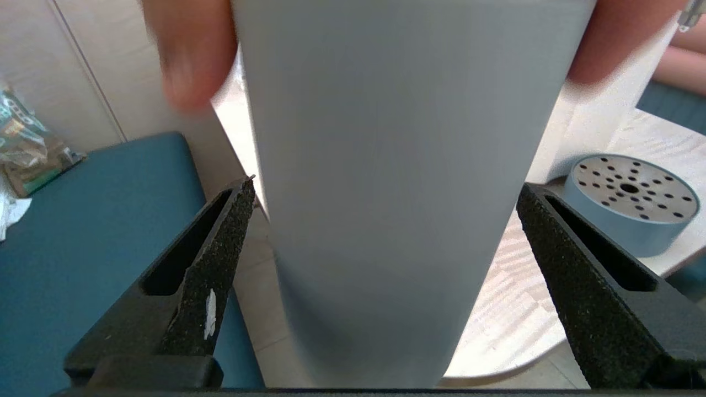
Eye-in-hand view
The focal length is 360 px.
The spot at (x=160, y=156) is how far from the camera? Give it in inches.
approximately 42.0 in
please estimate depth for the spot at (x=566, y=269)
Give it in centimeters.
approximately 9.6 cm
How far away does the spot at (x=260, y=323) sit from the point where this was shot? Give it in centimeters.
approximately 114.6 cm
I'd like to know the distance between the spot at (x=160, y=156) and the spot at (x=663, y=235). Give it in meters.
approximately 1.142 m
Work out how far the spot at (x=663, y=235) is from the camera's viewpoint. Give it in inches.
approximately 14.0 in
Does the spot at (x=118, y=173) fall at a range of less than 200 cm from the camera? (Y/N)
Y
